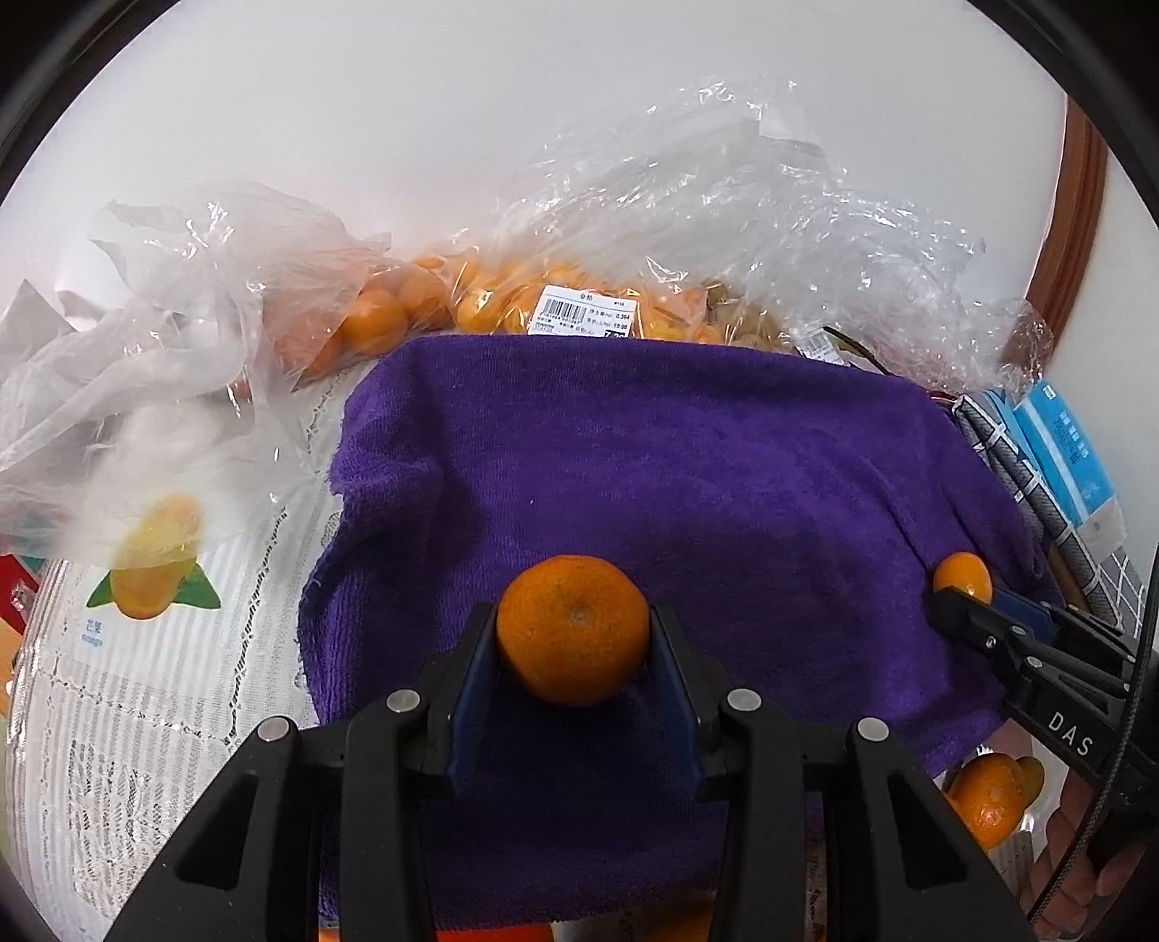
- Vertical direction only, in the image: which way is the mandarin from the purple towel at pixel 653,450, up or down?
- down
- Judging by depth from the camera, is the mandarin farther or closer than the purple towel at pixel 653,450?
- closer
- Does the mandarin measure wider than 1 in? Reply YES or NO.
- YES
